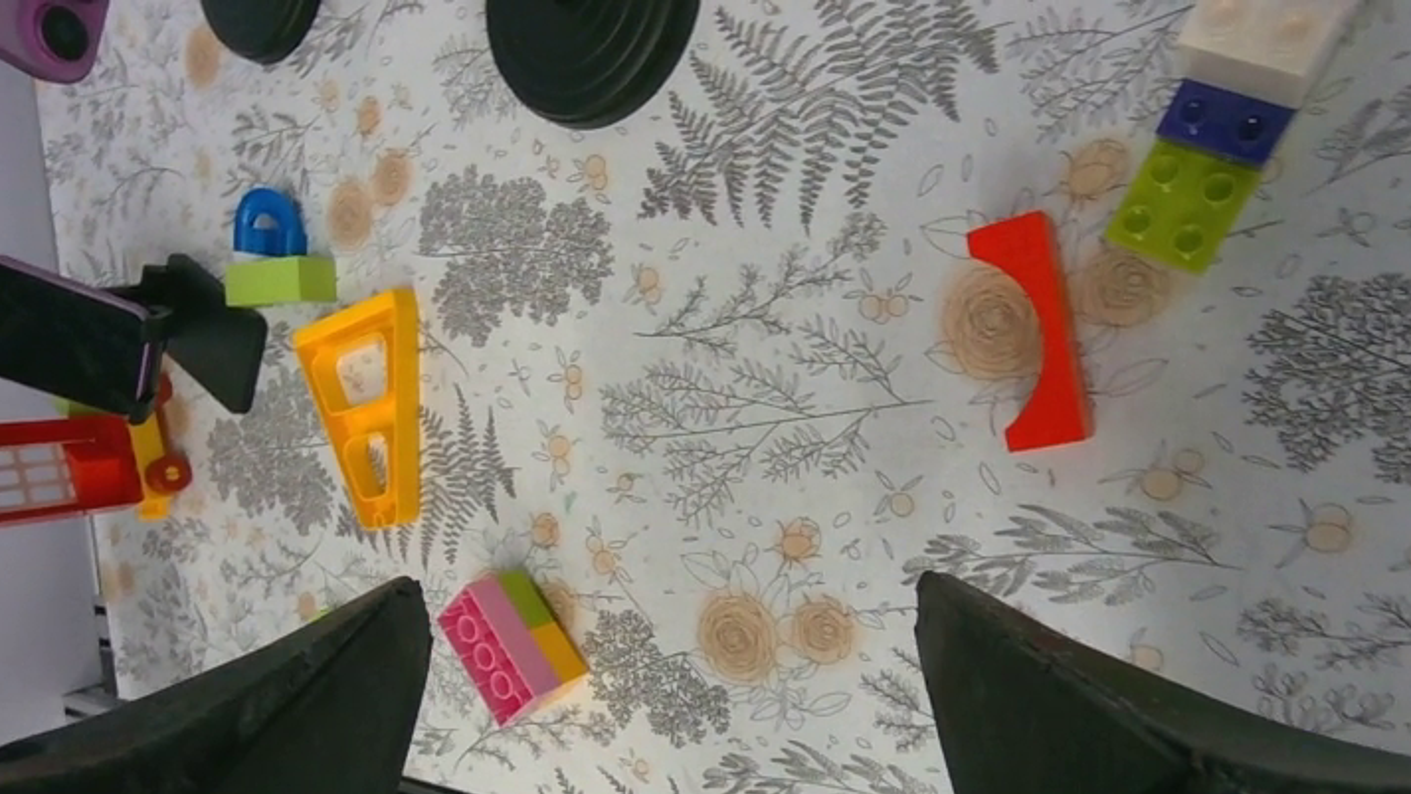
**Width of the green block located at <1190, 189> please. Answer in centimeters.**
About 3.2 centimeters

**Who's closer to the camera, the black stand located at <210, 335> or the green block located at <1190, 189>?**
The green block

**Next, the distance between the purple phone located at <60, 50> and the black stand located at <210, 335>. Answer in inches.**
About 13.6 inches

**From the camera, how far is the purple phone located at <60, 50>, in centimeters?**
About 25.0 centimeters

